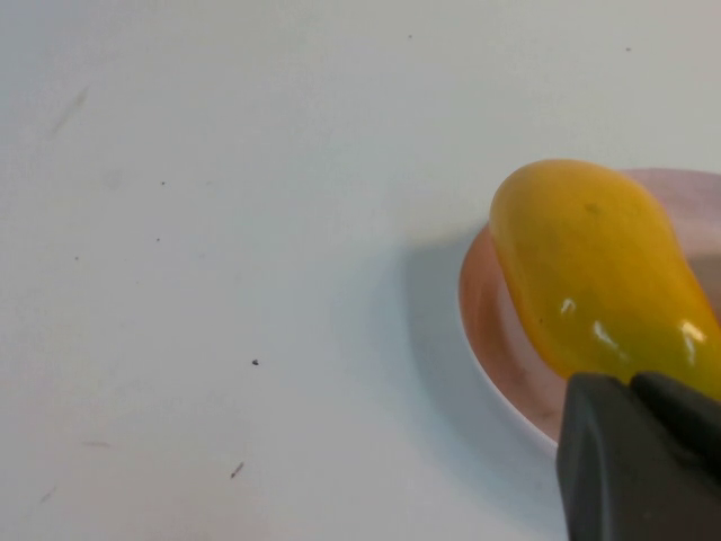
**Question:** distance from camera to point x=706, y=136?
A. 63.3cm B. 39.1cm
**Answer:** B

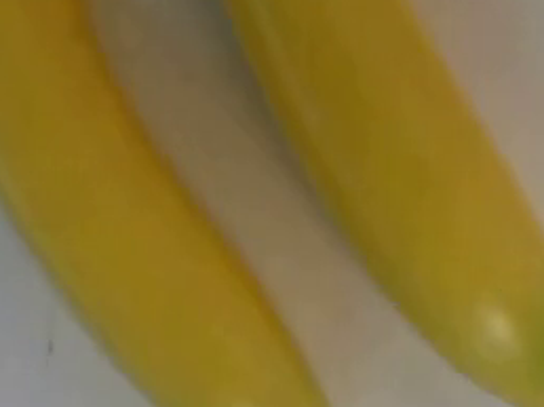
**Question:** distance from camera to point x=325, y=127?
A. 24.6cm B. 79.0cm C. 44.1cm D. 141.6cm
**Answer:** A

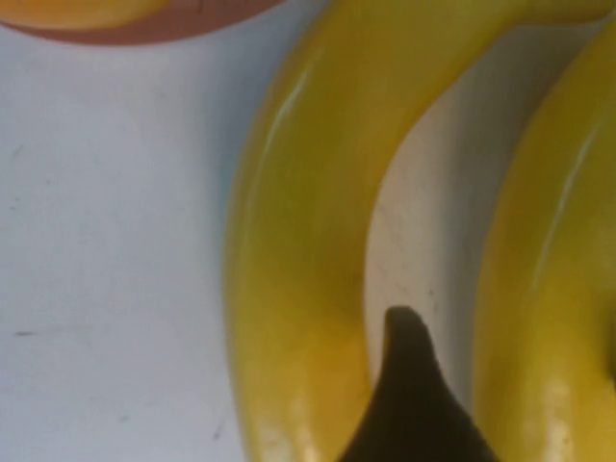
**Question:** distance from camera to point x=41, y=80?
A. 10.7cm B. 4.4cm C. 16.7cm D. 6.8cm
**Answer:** C

